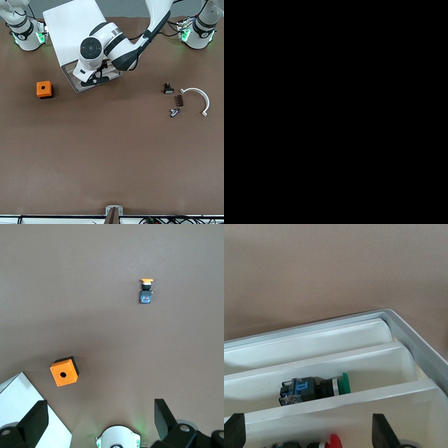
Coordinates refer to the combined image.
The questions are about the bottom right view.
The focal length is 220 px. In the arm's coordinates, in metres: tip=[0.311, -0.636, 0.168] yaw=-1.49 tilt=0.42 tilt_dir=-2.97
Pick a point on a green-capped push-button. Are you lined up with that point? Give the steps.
Green-capped push-button: pixel (315, 387)
Spot straight below the gripper: (309, 403)
Gap right in the image ~ 0.005 m
Gap up in the image ~ -0.024 m, after correcting for the viewing angle (in raw pixels, the point is above the landing spot)
Image right, in the arm's axes = (cos(yaw), sin(yaw)) = (cos(-1.49), sin(-1.49)) = (0.081, -0.997)
Image up, in the arm's axes = (-sin(yaw), cos(yaw)) = (0.997, 0.081)
Move = gap right * image right + gap up * image up = 0.005 * (0.081, -0.997) + (-0.024) * (0.997, 0.081) = (-0.024, -0.007) m
Goal = tip + move = (0.311, -0.636) + (-0.024, -0.007) = (0.287, -0.643) m
Length of the move = sqrt((-0.024)**2 + (-0.007)**2) = 0.025 m
Lined up (within 0.02 m)? 0.025 >= 0.02, so no
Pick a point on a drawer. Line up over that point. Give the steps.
Drawer: pixel (309, 353)
Spot straight below the gripper: (309, 403)
Gap right in the image ~ -0.001 m
Gap up in the image ~ -0.028 m, after correcting for the viewing angle (in raw pixels, the point is above the landing spot)
Image right, in the arm's axes = (cos(yaw), sin(yaw)) = (cos(-1.49), sin(-1.49)) = (0.081, -0.997)
Image up, in the arm's axes = (-sin(yaw), cos(yaw)) = (0.997, 0.081)
Move = gap right * image right + gap up * image up = -0.001 * (0.081, -0.997) + (-0.028) * (0.997, 0.081) = (-0.028, -0.001) m
Goal = tip + move = (0.311, -0.636) + (-0.028, -0.001) = (0.283, -0.637) m
Length of the move = sqrt((-0.028)**2 + (-0.001)**2) = 0.028 m
Lined up already (within 0.02 m)? 0.028 >= 0.02, so no
